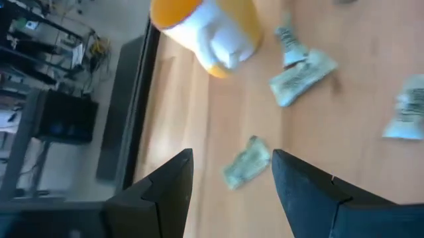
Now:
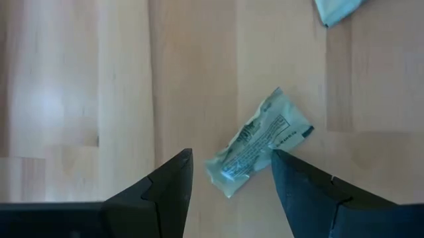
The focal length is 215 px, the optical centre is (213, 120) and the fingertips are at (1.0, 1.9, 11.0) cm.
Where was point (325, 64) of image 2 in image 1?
[280, 126]
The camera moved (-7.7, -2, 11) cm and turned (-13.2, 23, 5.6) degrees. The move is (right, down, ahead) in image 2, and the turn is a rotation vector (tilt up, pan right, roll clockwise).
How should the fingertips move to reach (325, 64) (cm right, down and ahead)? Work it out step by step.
Same point in image 1: (280, 126)
Lens distortion: small
Without the rotation = (280, 126) rotated by (13.2, -23, -5.6) degrees = (190, 74)
Shift in x = 190 - 325 = -135 px
Pixels from centre = 190 - 213 = -23 px
Depth = (focal length * move right - pixels from centre * move ahead) / shift = (215 * (-7.7) - (-23) * 11) / (-135) = (-1655.5 - (-253)) / (-135) = -1402.5 / (-135) = 10.4 cm
Right of the camera = (x - centre x) * depth / focal length = (325 - 213) * 10.4 / 215 = 5.4 cm
Down from the camera = (y - centre y) * depth / focal length = (64 - 120) * 10.4 / 215 = -2.7 cm
From the fingertips = (right, down, depth) - fingertips = (5.4, -2.7, 10.4) - (1.0, 1.9, 11.0) = (4.4, -4.6, -0.6) cm
Is that point where the fingertips would close? no
